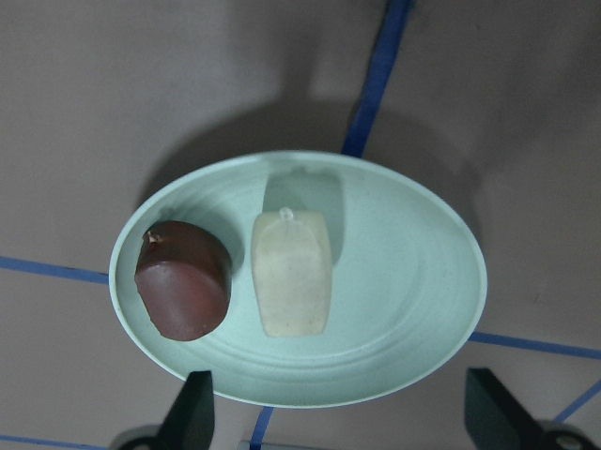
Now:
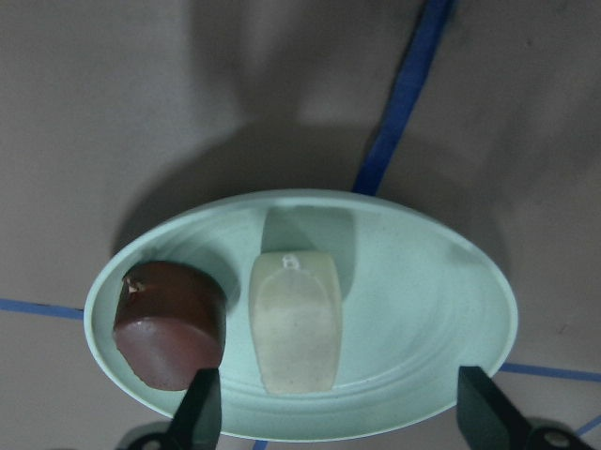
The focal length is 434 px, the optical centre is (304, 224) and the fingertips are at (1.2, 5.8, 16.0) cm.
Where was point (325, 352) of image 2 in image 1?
[316, 295]
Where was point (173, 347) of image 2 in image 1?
[186, 291]
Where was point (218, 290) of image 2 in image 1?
[224, 252]
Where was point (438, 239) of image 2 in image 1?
[416, 202]
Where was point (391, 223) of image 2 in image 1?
[374, 186]
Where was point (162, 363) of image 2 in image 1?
[176, 307]
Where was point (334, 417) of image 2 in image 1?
[332, 385]
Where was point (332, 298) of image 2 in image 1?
[322, 244]
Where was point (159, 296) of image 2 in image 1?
[174, 246]
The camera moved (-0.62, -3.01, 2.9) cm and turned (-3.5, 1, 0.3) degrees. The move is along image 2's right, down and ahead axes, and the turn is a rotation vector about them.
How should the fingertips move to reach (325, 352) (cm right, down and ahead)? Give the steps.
Same point in image 1: (316, 295)
Lens distortion: small
With the camera's turn undone = (316, 295) rotated by (3.5, -1, -0.3) degrees = (309, 268)
Parallax in y = 268 − 352 = -84 px
Pixels from centre = 268 − 224 = 44 px
Depth = (focal length × move down − pixels from centre × move ahead) ÷ parallax = (434 × (-3.01) − 44 × 2.9) ÷ (-84) = (-1306.34 − 127.6) ÷ (-84) = -1433.94 ÷ (-84) = 17.1 cm
Right of the camera = (x − centre x) × depth ÷ focal length = (325 − 304) × 17.1 ÷ 434 = 0.8 cm
Down from the camera = (y − centre y) × depth ÷ focal length = (352 − 224) × 17.1 ÷ 434 = 5.0 cm
From the fingertips = (right, down, depth) − fingertips = (0.8, 5.0, 17.1) − (1.2, 5.8, 16.0) = (-0.4, -0.8, 1.1) cm
Between the fingers? maybe
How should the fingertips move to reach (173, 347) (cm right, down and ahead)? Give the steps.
Same point in image 1: (186, 291)
Lens distortion: small
With the camera's turn undone = (186, 291) rotated by (3.5, -1, -0.3) degrees = (179, 265)
Parallax in y = 265 − 347 = -82 px
Pixels from centre = 265 − 224 = 41 px
Depth = (focal length × move down − pixels from centre × move ahead) ÷ parallax = (434 × (-3.01) − 41 × 2.9) ÷ (-82) = (-1306.34 − 118.9) ÷ (-82) = -1425.24 ÷ (-82) = 17.4 cm
Right of the camera = (x − centre x) × depth ÷ focal length = (173 − 304) × 17.4 ÷ 434 = -5.3 cm
Down from the camera = (y − centre y) × depth ÷ focal length = (347 − 224) × 17.4 ÷ 434 = 4.9 cm
From the fingertips = (right, down, depth) − fingertips = (-5.3, 4.9, 17.4) − (1.2, 5.8, 16.0) = (-6.5, -0.9, 1.4) cm
Between the fingers? no
